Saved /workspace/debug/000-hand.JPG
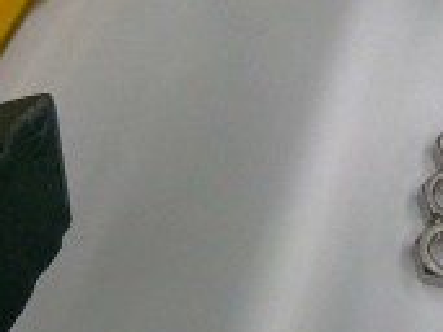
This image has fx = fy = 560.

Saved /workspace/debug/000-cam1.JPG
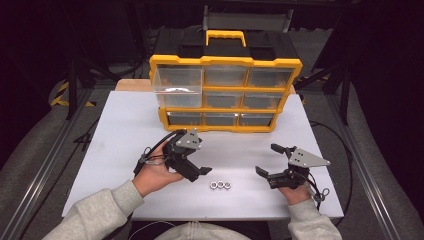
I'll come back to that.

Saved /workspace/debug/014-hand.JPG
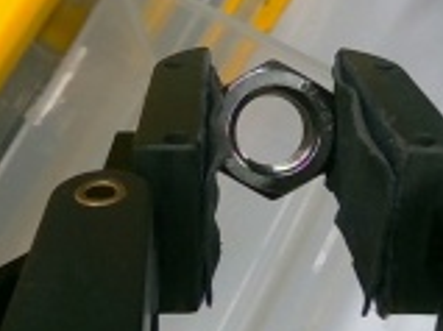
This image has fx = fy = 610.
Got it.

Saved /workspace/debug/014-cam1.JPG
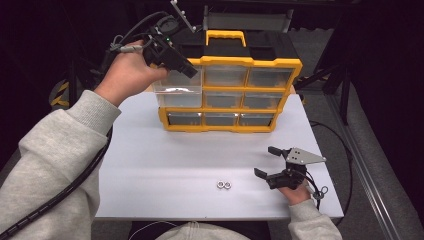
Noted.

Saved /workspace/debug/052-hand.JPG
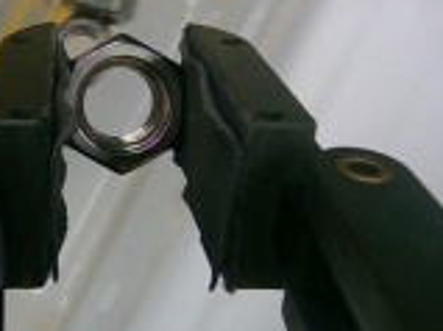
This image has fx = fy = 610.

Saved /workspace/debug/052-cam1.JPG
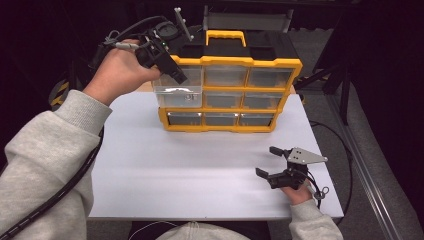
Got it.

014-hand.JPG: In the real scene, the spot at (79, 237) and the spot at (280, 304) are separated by 36.1 centimetres, point to point.
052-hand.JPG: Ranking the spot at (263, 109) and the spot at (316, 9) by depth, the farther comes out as the spot at (316, 9).
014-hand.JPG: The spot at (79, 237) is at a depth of 7.1 centimetres.
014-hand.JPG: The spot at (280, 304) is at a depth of 41.7 centimetres.
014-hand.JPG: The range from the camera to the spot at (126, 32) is 15.8 centimetres.
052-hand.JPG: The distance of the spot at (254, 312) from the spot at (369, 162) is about 36.1 centimetres.
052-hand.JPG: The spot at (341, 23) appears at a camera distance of 43.3 centimetres.
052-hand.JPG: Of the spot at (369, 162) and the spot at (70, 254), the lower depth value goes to the spot at (369, 162).
